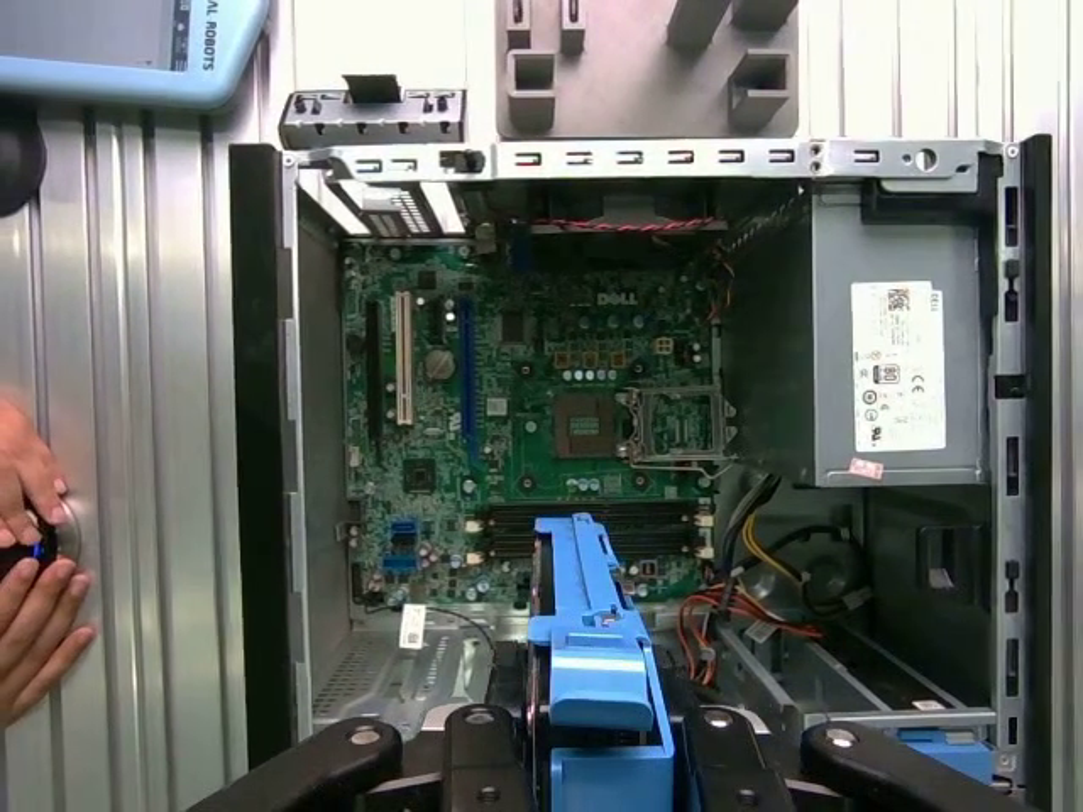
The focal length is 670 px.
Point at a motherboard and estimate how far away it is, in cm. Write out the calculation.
Location: (516, 393)
Edges: (347, 426), (725, 421)
Size in the image = √((725 − 347)² + (426 − 421)²) = 378 px
Real size ≈ 24.6 cm
Distance from the camera = focal length × real size ÷ size in the image = 670 × 24.6 ÷ 378 = 43.6 cm
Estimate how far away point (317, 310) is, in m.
0.391
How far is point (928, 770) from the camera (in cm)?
9.8
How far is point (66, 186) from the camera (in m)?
0.454
